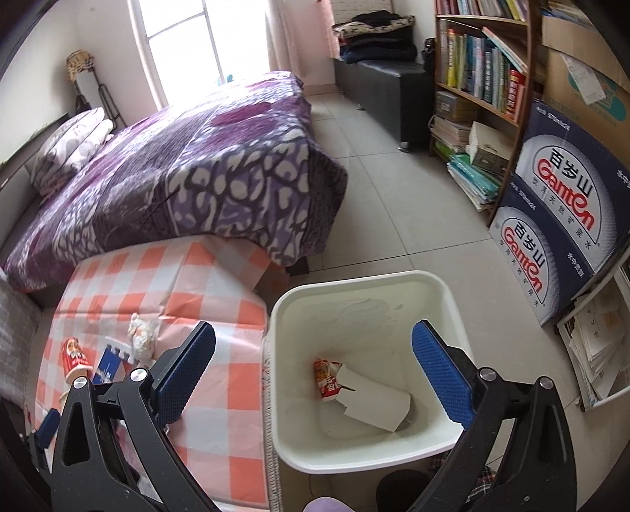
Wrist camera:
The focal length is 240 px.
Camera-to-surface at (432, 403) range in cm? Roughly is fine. 31
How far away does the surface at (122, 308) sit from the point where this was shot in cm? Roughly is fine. 30
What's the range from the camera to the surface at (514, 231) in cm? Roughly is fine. 51
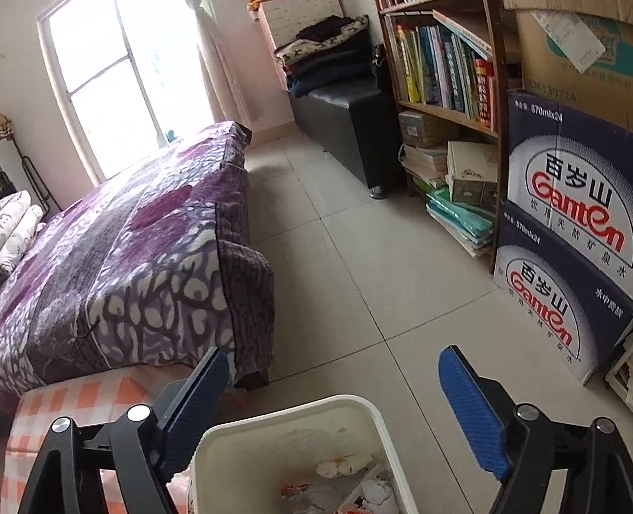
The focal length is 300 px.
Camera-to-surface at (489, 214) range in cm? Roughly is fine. 64
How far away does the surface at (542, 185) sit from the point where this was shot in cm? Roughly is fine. 42
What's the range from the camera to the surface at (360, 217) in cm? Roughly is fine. 106
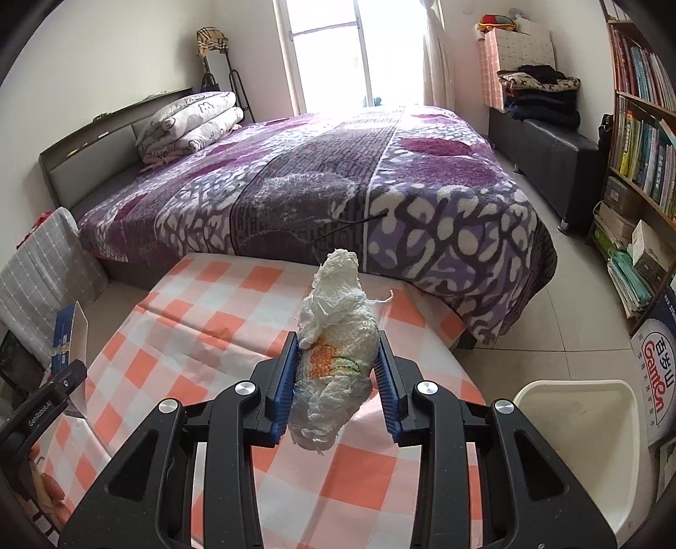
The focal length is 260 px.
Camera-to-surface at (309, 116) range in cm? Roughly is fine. 140
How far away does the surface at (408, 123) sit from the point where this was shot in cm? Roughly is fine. 82
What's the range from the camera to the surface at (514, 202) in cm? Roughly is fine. 33
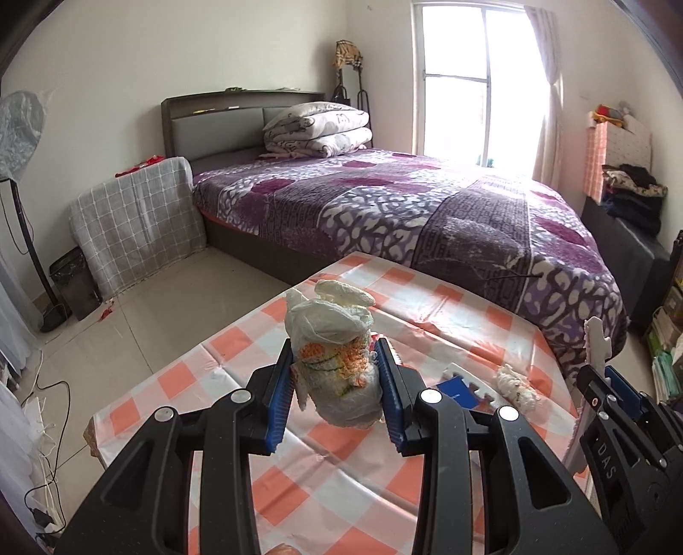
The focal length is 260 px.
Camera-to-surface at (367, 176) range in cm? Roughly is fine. 102
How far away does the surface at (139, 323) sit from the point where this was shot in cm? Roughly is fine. 80
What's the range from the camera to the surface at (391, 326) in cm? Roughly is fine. 41
